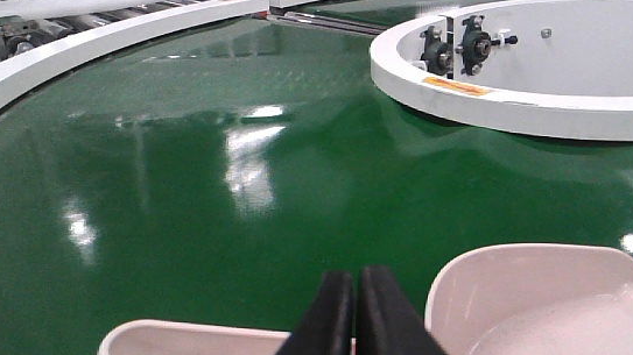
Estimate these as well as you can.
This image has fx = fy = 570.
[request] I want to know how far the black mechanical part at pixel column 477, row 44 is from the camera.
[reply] 103.1cm.
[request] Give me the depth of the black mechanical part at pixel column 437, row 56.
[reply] 95.5cm.
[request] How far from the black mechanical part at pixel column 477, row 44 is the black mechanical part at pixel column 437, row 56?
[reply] 11.7cm.
